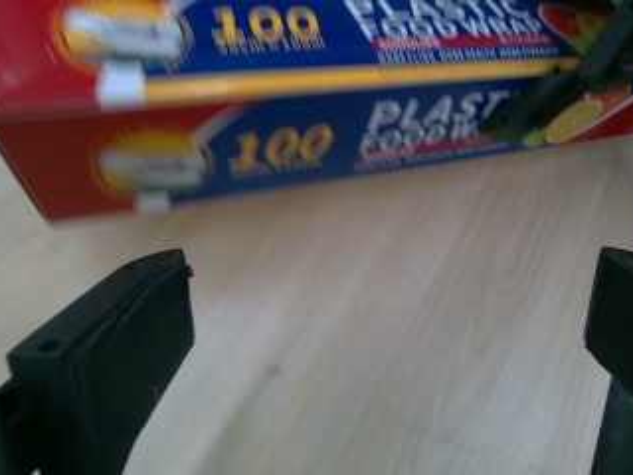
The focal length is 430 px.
Please tell me the depth of point (x=68, y=196) as seen from the camera. Reply in plain English.
The range from the camera to point (x=68, y=196) is 147 millimeters.
At which pixel can you see any box, and how far away, in mm?
(x=323, y=90), 139 millimeters
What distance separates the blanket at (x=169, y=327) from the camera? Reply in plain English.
The camera can't see the blanket from here.
